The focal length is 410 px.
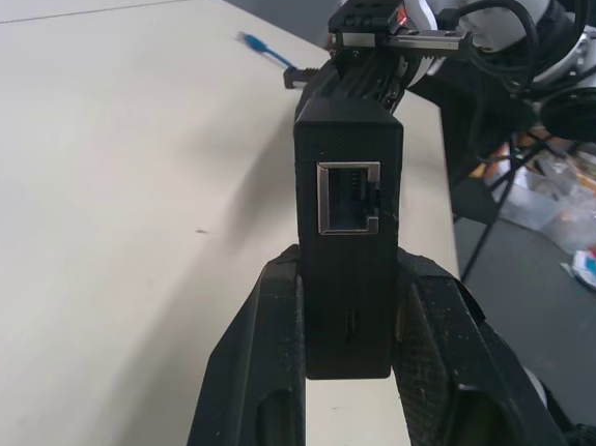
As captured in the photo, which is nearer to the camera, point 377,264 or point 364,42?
point 377,264

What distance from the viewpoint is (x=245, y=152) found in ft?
1.084

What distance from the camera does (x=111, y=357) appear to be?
0.548 feet

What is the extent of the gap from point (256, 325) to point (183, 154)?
24.8 cm

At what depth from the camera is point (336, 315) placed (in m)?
0.085

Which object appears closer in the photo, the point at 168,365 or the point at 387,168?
the point at 387,168

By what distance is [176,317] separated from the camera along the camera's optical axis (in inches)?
7.64

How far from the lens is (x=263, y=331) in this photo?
66 mm

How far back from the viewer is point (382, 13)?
21.7cm

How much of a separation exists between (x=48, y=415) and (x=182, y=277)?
85 millimetres

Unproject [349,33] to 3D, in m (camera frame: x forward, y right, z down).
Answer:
(0.220, 0.028, -0.103)

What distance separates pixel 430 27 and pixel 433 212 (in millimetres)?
191

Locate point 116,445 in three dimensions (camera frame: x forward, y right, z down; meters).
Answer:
(0.144, -0.064, 0.078)

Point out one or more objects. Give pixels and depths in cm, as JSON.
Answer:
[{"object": "box", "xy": [349, 245], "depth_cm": 8.2}]

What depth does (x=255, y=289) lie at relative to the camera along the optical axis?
0.257 feet

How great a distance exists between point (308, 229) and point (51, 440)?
123 mm

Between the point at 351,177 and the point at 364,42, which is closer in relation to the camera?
the point at 351,177

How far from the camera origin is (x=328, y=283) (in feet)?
0.276
